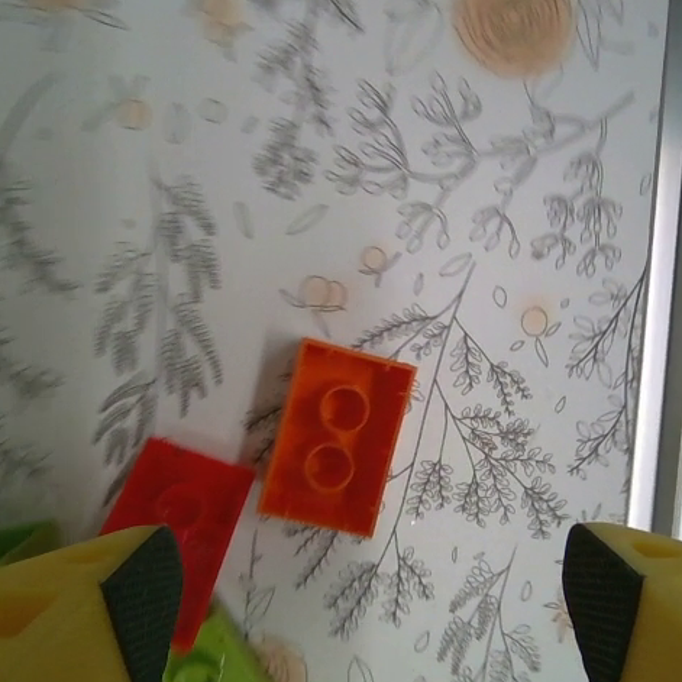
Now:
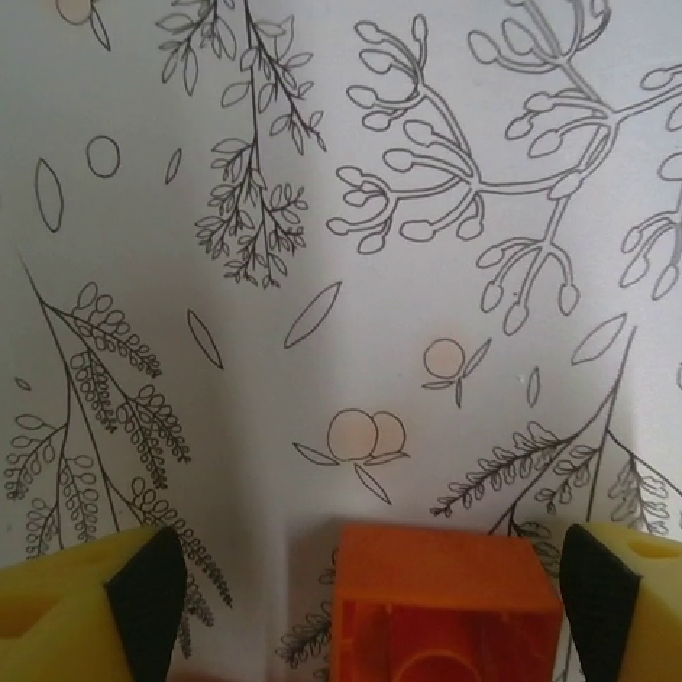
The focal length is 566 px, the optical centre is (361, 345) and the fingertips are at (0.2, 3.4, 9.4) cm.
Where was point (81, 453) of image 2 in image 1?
[152, 272]
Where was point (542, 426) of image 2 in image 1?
[420, 307]
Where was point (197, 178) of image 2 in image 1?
[260, 134]
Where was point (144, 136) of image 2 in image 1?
[237, 106]
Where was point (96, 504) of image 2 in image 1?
[151, 305]
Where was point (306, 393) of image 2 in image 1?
[294, 262]
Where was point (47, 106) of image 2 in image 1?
[187, 77]
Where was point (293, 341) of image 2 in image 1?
[292, 231]
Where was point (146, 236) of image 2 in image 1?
[225, 157]
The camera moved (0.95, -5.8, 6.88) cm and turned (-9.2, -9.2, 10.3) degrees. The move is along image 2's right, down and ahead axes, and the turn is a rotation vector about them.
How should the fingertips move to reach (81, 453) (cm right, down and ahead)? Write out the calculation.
Same point in image 1: (152, 272)
Lens distortion: small
Corrected for the turn = (152, 272) rotated by (9.2, 9.2, -10.3) degrees = (228, 213)
Shift in y = 213 - 453 = -240 px
Pixels from centre = 213 - 345 = -132 px
Depth = (focal length * move down - pixels from centre * move ahead) / shift = (566 * (-5.8) - (-132) * 6.88) / (-240) = (-3282.8 - (-908.16)) / (-240) = -2374.64 / (-240) = 9.9 cm
Right of the camera = (x - centre x) * depth / focal length = (81 - 361) * 9.9 / 566 = -4.9 cm
Down from the camera = (y - centre y) * depth / focal length = (453 - 345) * 9.9 / 566 = 1.9 cm
From the fingertips = (right, down, depth) - fingertips = (-4.9, 1.9, 9.9) - (0.2, 3.4, 9.4) = (-5.1, -1.5, 0.5) cm
Would the fingertips close on that exact spot? no
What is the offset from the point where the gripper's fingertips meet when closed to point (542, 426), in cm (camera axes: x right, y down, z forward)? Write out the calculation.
Same point in image 1: (420, 307)
Lens distortion: small
Corrected for the turn = (420, 307) rotated by (9.2, 9.2, -10.3) degrees = (500, 193)
Shift in y = 193 - 426 = -233 px
Pixels from centre = 193 - 345 = -152 px
Depth = (focal length * move down - pixels from centre * move ahead) / shift = (566 * (-5.8) - (-152) * 6.88) / (-233) = (-3282.8 - (-1045.76)) / (-233) = -2237.04 / (-233) = 9.6 cm
Right of the camera = (x - centre x) * depth / focal length = (542 - 361) * 9.6 / 566 = 3.1 cm
Down from the camera = (y - centre y) * depth / focal length = (426 - 345) * 9.6 / 566 = 1.4 cm
From the fingertips = (right, down, depth) - fingertips = (3.1, 1.4, 9.6) - (0.2, 3.4, 9.4) = (2.9, -2.0, 0.2) cm
Would the fingertips close on that exact spot? maybe
